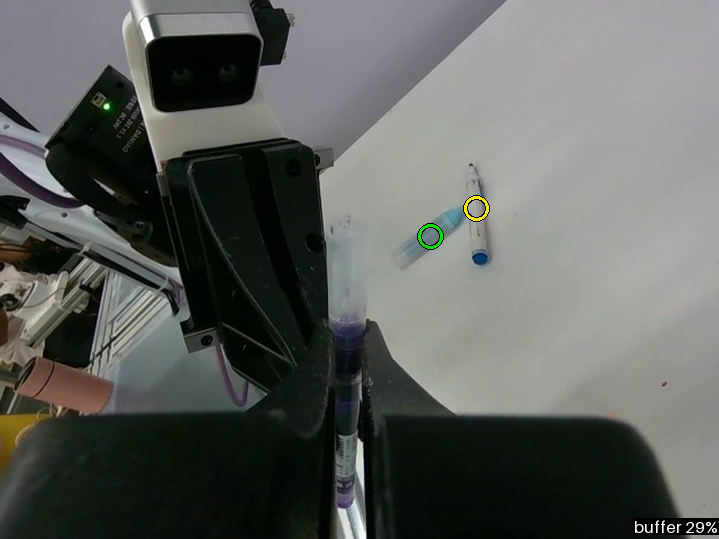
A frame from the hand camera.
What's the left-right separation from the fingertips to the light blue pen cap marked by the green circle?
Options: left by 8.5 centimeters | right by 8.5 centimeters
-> right by 8.5 centimeters
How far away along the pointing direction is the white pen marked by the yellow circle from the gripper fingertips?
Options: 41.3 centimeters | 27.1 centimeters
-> 27.1 centimeters
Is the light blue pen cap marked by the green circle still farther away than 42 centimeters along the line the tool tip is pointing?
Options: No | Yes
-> No
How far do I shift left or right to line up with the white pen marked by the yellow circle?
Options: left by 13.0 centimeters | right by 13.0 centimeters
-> right by 13.0 centimeters
